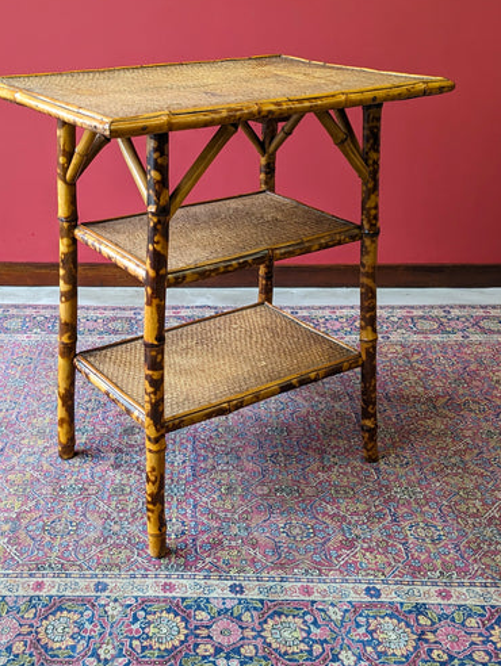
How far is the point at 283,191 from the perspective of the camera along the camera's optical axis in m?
3.16

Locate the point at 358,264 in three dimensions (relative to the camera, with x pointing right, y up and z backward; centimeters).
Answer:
(45, 29, -332)

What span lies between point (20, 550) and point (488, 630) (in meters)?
1.04

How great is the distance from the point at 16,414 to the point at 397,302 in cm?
158

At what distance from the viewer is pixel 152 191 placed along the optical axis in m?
1.52

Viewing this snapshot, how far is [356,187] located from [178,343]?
51.9 inches

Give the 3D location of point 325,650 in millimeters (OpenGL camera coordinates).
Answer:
(148, -628, -1580)

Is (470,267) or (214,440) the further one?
(470,267)

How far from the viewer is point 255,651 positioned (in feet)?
5.15

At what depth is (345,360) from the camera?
2.03 m

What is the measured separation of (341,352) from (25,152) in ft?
5.42

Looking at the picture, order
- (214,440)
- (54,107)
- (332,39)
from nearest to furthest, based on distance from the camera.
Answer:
1. (54,107)
2. (214,440)
3. (332,39)

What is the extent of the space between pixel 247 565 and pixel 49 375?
1.06 meters

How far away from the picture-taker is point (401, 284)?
332 cm

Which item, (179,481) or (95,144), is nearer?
(95,144)

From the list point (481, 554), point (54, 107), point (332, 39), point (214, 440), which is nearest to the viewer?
point (54, 107)

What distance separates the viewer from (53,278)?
3.20 m

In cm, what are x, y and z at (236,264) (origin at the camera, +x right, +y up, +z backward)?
(-3, 15, -174)

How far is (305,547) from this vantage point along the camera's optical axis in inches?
72.9

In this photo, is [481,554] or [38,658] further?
[481,554]

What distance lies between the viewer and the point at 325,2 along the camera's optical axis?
2900mm

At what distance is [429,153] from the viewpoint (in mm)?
3118

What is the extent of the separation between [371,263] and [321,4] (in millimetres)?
1394
